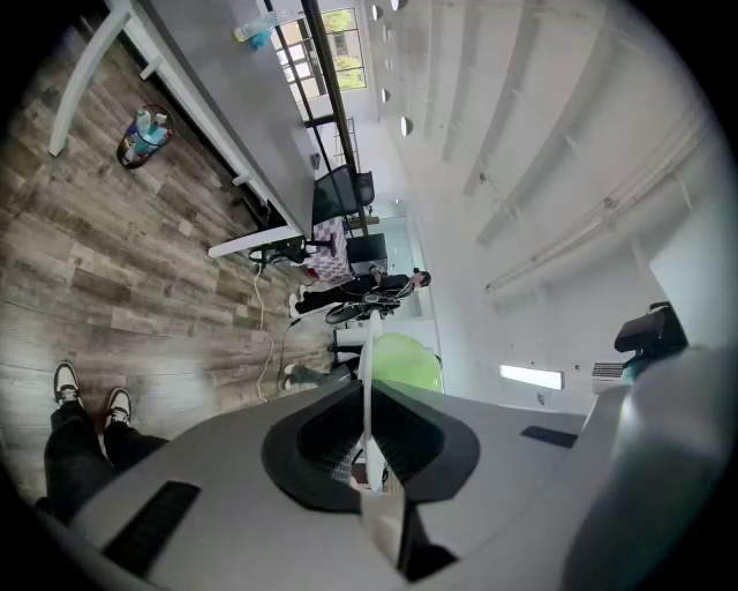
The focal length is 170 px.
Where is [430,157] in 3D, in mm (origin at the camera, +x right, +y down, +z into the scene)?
(1604, -3573, 3641)

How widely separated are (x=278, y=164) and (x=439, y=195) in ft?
13.94

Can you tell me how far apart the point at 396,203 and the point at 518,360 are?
4.40 meters

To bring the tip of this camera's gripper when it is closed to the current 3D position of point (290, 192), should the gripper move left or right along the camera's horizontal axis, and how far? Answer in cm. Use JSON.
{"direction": "left", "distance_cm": 33.1}

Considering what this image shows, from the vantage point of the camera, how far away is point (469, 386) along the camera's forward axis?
308.8cm

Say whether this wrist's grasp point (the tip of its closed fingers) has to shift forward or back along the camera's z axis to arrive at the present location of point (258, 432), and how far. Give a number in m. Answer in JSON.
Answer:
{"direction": "back", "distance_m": 0.061}

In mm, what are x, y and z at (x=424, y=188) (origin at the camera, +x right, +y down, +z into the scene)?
(1376, -2619, 3732)

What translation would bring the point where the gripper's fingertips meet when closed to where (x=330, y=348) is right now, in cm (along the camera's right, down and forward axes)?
(-60.9, 76.9, 255.7)

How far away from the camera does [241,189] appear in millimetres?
1057

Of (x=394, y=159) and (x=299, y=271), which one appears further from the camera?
(x=394, y=159)

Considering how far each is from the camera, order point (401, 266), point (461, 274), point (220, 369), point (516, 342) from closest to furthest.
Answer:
point (220, 369) < point (516, 342) < point (461, 274) < point (401, 266)

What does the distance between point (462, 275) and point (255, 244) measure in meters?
3.83

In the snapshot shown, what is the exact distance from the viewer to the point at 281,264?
5.360 ft

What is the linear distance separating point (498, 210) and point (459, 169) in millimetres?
1612

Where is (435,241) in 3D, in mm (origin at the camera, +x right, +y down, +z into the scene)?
(1513, -1232, 3693)

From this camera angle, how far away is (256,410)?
63 mm

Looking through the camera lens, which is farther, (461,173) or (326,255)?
(461,173)

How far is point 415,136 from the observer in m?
3.64

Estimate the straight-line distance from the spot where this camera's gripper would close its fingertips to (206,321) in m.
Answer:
1.11

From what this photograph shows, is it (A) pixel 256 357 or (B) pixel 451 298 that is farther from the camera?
(B) pixel 451 298

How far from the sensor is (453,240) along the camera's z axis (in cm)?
362.5

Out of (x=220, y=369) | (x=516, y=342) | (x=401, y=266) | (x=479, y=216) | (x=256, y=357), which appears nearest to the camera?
(x=220, y=369)

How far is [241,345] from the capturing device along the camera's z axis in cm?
99.3

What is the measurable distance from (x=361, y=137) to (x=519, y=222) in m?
4.65

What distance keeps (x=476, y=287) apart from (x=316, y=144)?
11.975 feet

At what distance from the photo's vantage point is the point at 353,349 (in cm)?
276.3

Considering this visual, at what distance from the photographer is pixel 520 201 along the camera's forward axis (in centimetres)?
189.7
